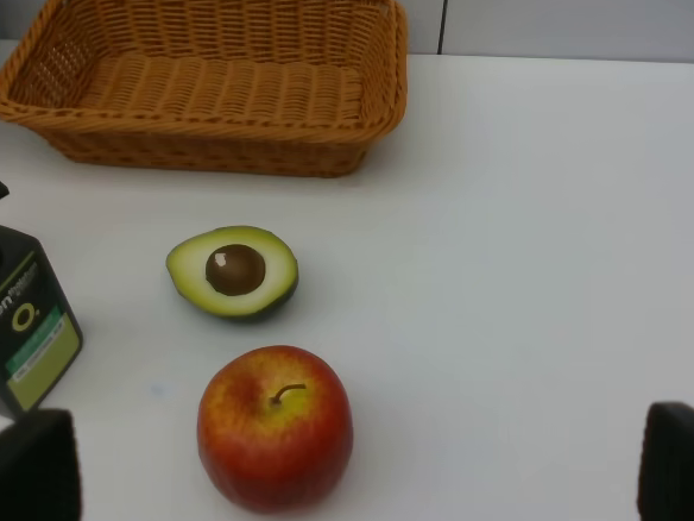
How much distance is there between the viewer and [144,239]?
0.512 m

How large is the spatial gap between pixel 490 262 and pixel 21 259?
11.64 inches

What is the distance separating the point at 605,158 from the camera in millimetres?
573

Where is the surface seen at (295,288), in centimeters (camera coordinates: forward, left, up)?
(44.8, 3.2, -1.8)

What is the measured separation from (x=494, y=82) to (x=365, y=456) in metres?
0.382

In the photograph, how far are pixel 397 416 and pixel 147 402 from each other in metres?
0.147

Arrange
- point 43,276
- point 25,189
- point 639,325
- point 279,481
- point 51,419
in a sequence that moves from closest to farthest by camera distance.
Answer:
point 51,419 → point 279,481 → point 43,276 → point 639,325 → point 25,189

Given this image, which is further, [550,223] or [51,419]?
[550,223]

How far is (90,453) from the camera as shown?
40.1cm

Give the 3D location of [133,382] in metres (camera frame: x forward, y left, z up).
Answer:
(0.432, 0.128, -0.073)

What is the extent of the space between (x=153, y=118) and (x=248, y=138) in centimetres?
6.8

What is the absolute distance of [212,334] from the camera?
455mm

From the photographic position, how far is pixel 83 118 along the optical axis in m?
0.489

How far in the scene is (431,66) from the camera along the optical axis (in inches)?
26.09

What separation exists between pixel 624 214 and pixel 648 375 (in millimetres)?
140

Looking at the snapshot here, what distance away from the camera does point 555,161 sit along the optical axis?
572mm

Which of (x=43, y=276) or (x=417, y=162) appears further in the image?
(x=417, y=162)

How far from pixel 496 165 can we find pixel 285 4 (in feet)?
0.728

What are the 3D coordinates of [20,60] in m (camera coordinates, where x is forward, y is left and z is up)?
(0.523, 0.237, 0.145)

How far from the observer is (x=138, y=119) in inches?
19.31

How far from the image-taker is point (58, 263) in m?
0.496

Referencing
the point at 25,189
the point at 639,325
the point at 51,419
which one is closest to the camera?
the point at 51,419

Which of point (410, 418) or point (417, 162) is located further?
point (417, 162)
